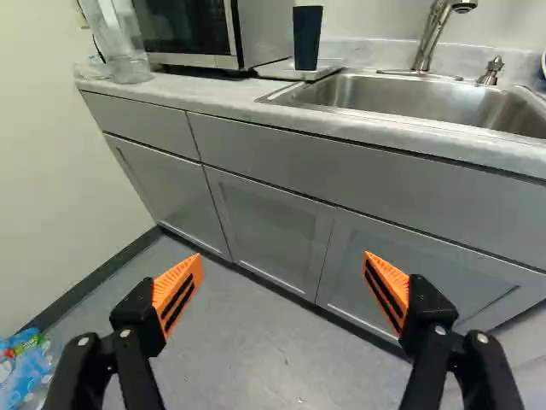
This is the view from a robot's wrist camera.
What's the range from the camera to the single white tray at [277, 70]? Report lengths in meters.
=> Relative to the camera, the single white tray at [277, 70] sits at a depth of 0.656 metres.
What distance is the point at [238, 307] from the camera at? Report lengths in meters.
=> In camera coordinates, the point at [238, 307] has a depth of 1.015 metres.
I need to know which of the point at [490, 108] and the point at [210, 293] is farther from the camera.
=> Of the point at [490, 108] and the point at [210, 293], the one sitting further away is the point at [210, 293].
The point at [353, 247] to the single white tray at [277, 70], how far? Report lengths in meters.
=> As the crow flies, the point at [353, 247] to the single white tray at [277, 70] is 0.603 metres.
